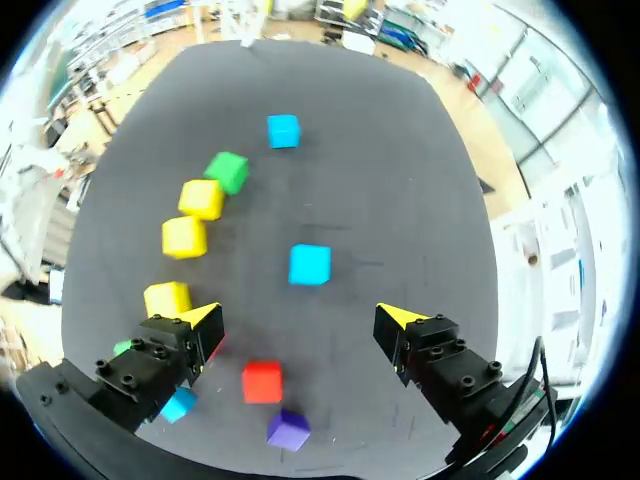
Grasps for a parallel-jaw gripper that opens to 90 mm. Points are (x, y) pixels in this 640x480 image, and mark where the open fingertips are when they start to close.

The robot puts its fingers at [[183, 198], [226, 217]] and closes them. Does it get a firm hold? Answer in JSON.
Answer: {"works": true}

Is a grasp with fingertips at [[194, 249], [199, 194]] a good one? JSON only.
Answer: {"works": false, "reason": "too_narrow"}

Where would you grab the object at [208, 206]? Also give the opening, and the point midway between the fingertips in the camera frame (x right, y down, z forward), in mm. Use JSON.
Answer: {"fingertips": [[177, 204], [225, 224]], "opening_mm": 64, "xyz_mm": [-110, -20, 198]}

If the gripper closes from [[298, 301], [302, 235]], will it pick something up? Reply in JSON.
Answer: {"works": true}

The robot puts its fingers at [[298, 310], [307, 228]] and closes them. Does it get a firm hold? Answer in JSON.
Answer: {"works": true}

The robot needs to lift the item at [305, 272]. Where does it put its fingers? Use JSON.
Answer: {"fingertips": [[278, 267], [335, 269]]}

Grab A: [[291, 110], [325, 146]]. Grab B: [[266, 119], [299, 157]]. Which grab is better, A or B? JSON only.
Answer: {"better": "B", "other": "misses"}

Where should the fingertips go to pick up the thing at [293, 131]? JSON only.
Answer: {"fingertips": [[260, 137], [305, 135]]}

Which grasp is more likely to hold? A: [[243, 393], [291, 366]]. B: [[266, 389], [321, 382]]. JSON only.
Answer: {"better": "A", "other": "finger_hits_object"}

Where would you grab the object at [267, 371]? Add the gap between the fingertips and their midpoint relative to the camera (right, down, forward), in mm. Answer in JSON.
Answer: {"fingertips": [[235, 376], [291, 378]], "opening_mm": 52, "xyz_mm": [-40, 133, 157]}

